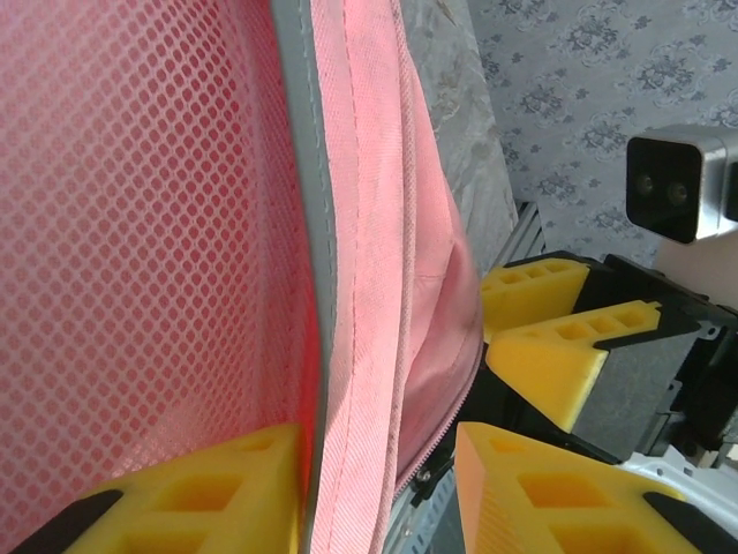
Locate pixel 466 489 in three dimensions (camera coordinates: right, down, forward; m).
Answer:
(0.017, 0.039, 0.083)

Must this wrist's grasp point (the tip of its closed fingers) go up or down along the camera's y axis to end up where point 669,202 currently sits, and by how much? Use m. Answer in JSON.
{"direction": "up", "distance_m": 0.066}

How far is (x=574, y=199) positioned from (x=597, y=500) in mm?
607

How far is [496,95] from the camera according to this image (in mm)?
573

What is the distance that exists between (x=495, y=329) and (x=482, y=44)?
464 millimetres

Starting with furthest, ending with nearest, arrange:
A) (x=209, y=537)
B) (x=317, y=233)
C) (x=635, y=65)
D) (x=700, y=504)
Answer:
(x=635, y=65) > (x=700, y=504) > (x=317, y=233) > (x=209, y=537)

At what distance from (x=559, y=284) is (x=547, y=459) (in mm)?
145

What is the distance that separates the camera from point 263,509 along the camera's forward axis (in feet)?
0.205

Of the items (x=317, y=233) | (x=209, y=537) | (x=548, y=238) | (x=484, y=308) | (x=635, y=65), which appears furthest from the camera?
(x=548, y=238)

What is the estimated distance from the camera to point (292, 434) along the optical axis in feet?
0.270

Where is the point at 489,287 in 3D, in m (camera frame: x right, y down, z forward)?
(0.051, 0.005, 0.203)

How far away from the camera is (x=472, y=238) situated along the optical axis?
48.8 centimetres

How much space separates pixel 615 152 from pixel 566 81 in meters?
0.105

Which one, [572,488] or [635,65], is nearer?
[572,488]

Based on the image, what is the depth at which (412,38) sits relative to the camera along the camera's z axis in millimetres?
385

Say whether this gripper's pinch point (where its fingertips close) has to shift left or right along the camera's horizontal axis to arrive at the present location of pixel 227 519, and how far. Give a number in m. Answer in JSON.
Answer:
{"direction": "left", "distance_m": 0.020}

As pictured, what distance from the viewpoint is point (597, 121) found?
53.3cm

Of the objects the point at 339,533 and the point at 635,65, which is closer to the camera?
the point at 339,533

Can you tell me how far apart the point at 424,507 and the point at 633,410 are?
1.047 ft

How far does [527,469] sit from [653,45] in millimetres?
544

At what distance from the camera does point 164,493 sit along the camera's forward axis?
0.212ft

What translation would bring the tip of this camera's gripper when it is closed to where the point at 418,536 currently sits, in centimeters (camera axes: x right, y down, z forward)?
(3.9, 20.8, 32.9)

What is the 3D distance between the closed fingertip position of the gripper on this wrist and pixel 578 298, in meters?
0.151

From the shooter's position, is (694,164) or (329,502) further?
(694,164)

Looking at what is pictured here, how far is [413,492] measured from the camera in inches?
16.17

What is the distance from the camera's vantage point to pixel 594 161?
56.3 centimetres

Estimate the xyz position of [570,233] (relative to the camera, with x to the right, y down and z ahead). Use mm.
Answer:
(277, -62, 639)
